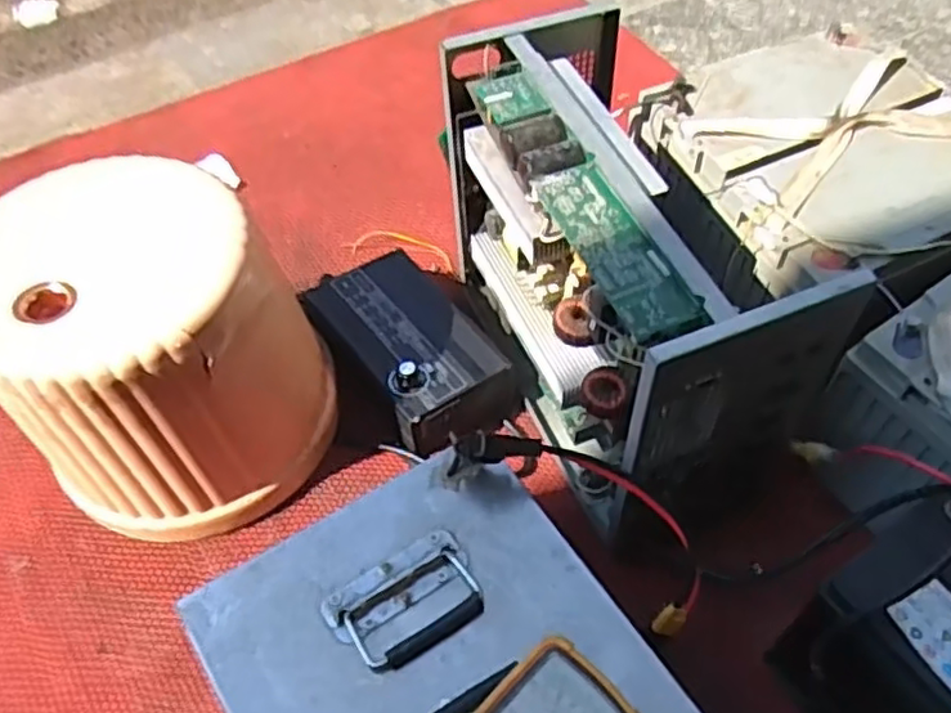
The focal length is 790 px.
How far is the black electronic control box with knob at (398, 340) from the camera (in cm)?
88.0
